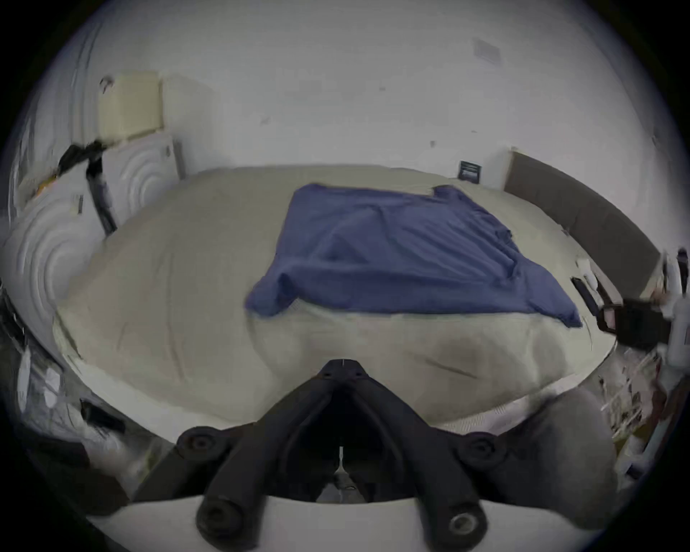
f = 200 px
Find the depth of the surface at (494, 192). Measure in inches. Approximately 34.3 in.
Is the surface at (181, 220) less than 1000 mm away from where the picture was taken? Yes.
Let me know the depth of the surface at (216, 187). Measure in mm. Approximately 620 mm.
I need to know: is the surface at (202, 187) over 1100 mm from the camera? No.
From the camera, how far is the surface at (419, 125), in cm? Approximately 91.8 cm.
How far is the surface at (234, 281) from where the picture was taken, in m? Approximately 0.268 m.
